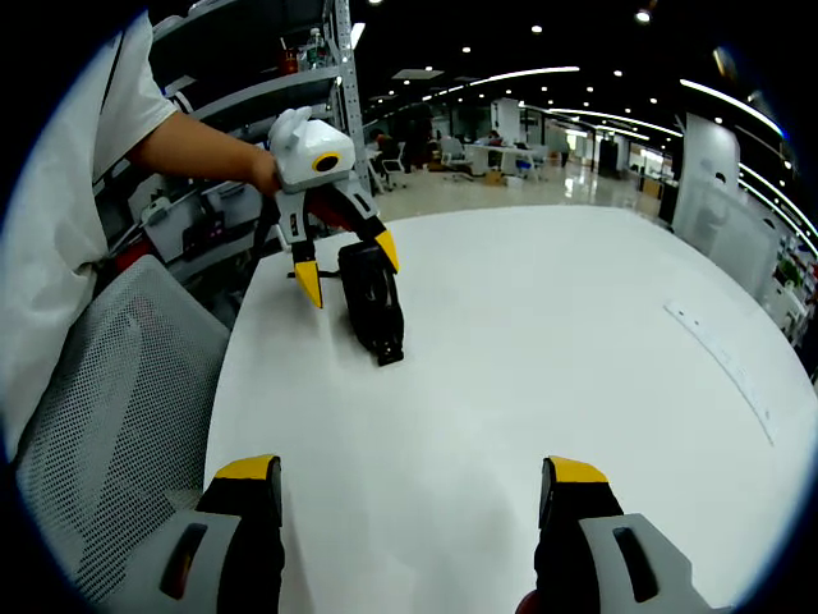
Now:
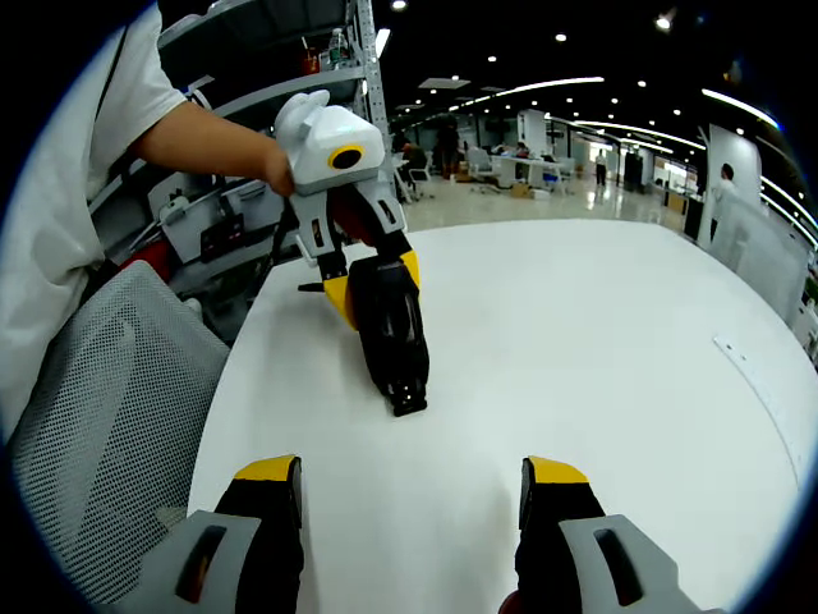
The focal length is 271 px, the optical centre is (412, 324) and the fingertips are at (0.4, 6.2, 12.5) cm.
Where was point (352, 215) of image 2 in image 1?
[329, 207]
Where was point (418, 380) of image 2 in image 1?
[395, 336]
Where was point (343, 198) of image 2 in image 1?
[320, 195]
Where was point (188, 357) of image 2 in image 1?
[195, 341]
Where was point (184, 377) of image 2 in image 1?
[192, 359]
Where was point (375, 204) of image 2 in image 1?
[351, 197]
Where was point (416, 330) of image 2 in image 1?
[392, 298]
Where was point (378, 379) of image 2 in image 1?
[363, 337]
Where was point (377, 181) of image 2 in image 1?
[350, 179]
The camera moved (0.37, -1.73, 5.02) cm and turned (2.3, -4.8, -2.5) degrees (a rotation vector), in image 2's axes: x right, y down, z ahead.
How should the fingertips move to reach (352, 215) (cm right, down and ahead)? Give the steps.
In image 1: (329, 207)
Lens distortion: too large to triangulate
Depth by eye: about 25.3 cm
Right of the camera: about -6.1 cm
Down from the camera: about -10.9 cm
Offset = (right, down, depth) - fingertips = (-6.1, -10.9, 25.3) - (0.4, 6.2, 12.5) = (-6.5, -17.1, 12.8) cm
Would the fingertips close on that exact spot? no
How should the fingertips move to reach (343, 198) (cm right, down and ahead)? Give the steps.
In image 1: (320, 195)
Lens distortion: too large to triangulate
Depth by eye: about 24.1 cm
Right of the camera: about -6.9 cm
Down from the camera: about -12.3 cm
Offset = (right, down, depth) - fingertips = (-6.9, -12.3, 24.1) - (0.4, 6.2, 12.5) = (-7.3, -18.5, 11.6) cm
Would the fingertips close on that exact spot? no
